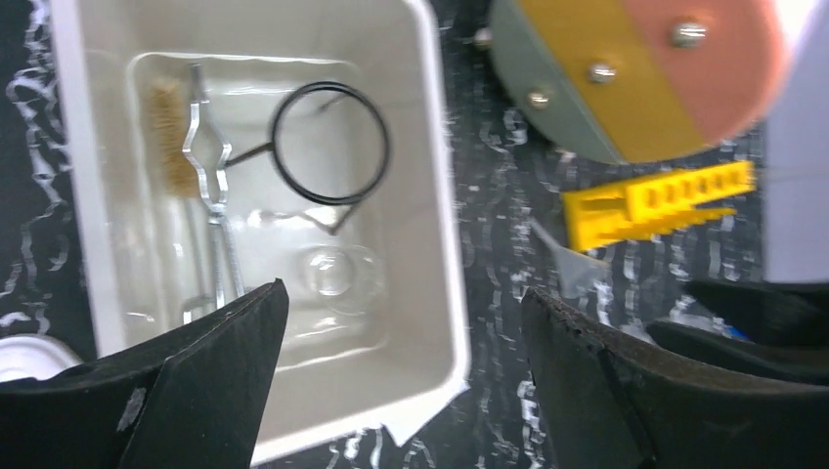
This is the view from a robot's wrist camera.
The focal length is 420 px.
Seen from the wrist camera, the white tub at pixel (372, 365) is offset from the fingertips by 2.6 centimetres to the left.
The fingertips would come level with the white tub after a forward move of 6.0 centimetres.
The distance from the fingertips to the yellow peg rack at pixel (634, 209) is 39.2 centimetres.
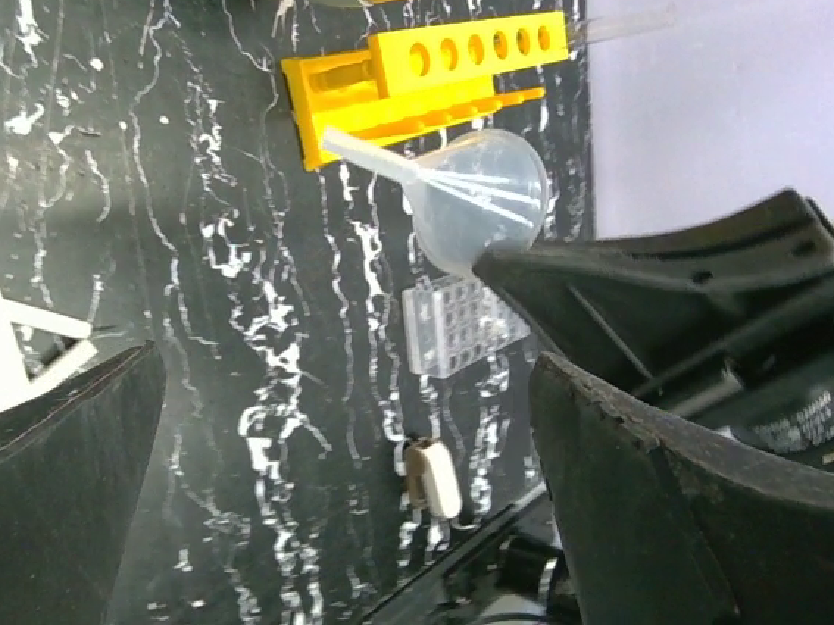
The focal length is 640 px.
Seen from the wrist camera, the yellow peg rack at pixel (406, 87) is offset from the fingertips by 3.8 centimetres to the right.
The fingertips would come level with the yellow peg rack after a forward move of 26.8 centimetres.
